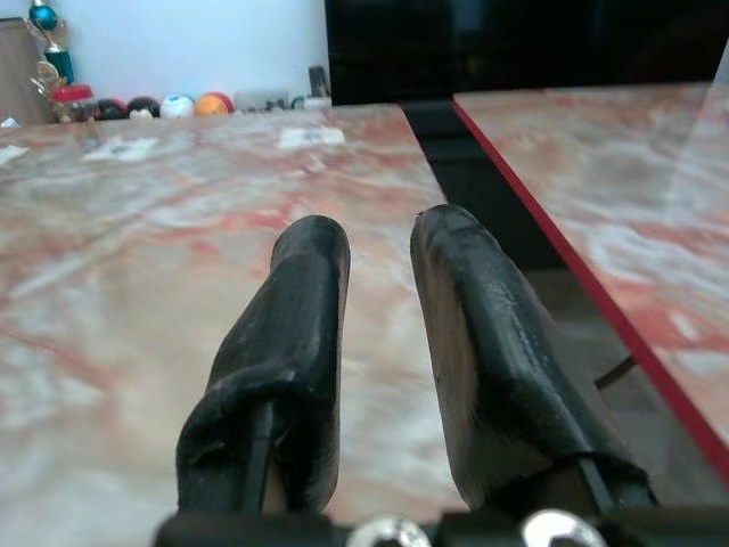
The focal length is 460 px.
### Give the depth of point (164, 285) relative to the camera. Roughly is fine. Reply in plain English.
About 15 inches from the camera.

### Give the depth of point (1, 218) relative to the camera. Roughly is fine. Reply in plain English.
About 20 inches from the camera.

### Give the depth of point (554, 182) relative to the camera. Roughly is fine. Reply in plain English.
About 19 inches from the camera.

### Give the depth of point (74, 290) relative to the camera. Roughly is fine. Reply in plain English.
About 15 inches from the camera.

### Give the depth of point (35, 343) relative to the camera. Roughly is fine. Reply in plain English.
About 12 inches from the camera.

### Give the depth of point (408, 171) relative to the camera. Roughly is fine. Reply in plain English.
About 23 inches from the camera.

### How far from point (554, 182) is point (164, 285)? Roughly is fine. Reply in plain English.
Best guess: 16 inches.

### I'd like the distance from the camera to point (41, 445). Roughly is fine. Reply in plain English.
It's 10 inches away.

